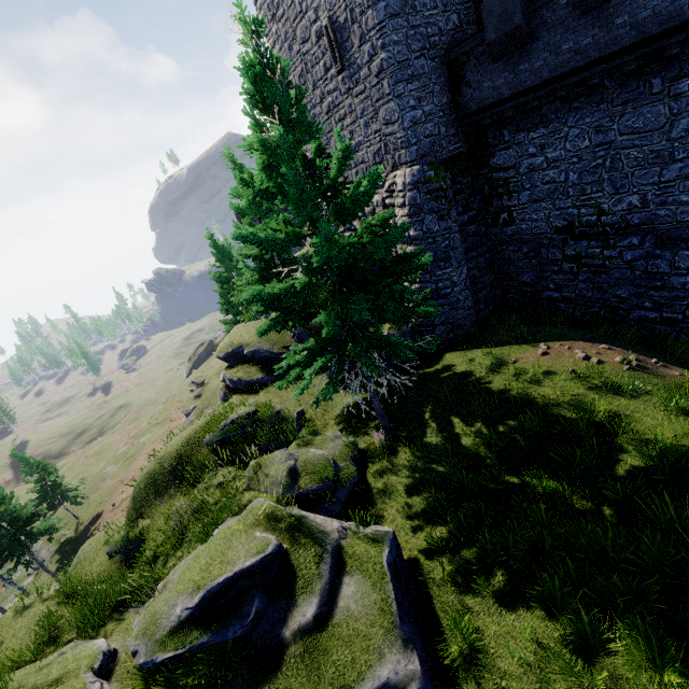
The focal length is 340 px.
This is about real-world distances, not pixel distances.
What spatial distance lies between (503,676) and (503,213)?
16.9 metres

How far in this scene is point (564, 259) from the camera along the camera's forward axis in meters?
15.2

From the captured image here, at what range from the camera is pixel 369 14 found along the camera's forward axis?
13.4 metres

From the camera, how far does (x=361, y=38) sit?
1423 centimetres

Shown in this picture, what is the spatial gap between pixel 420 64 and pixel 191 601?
1943cm

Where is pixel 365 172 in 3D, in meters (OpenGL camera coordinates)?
(1.11, 9.08, -18.22)

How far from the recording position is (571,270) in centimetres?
1506

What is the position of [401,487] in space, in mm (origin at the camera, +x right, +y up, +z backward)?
(1750, -4416, -10664)

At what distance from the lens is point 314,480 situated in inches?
435

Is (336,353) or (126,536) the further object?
(126,536)

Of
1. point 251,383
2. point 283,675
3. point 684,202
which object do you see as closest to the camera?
point 283,675

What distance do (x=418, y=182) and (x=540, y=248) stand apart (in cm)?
662

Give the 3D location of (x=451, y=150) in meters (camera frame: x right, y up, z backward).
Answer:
(4.96, 8.99, -15.95)

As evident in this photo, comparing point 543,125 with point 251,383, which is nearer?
point 543,125

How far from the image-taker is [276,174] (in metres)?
7.95

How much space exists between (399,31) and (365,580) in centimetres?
1843

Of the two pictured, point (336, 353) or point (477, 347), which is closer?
point (336, 353)

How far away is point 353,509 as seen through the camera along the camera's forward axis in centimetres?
1107

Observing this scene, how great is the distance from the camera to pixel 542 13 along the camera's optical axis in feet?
38.2

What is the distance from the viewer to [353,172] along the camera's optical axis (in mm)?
19047

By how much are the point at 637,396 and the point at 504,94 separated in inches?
482

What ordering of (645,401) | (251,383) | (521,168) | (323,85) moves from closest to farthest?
1. (645,401)
2. (521,168)
3. (323,85)
4. (251,383)

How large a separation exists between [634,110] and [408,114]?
7820 millimetres
